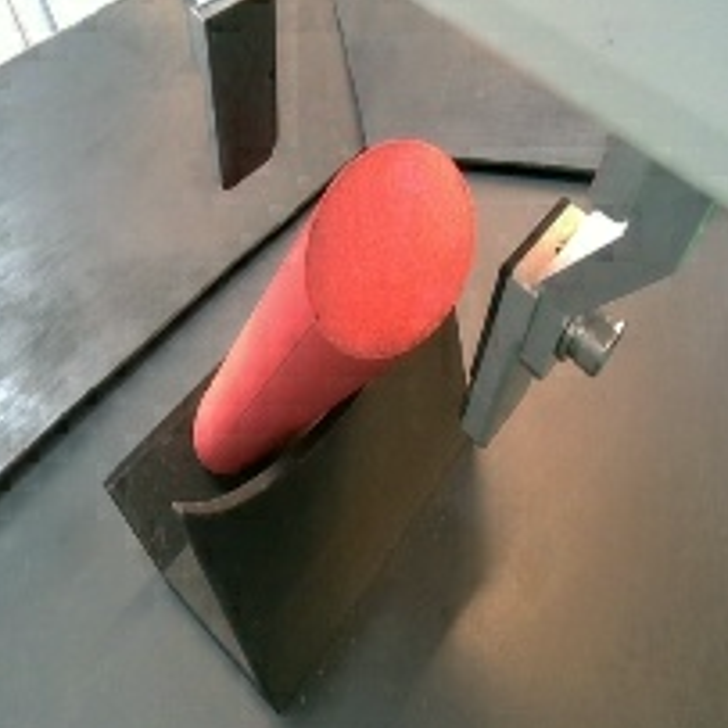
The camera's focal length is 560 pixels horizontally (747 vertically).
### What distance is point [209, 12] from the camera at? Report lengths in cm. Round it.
13

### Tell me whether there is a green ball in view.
No, there is no green ball in view.

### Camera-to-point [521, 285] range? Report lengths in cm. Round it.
11

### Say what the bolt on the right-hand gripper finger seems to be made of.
Metal

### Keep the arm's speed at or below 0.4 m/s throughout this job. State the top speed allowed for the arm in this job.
0.4 m/s

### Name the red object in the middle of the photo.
A cylindrical rod

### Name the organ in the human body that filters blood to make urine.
The kidney

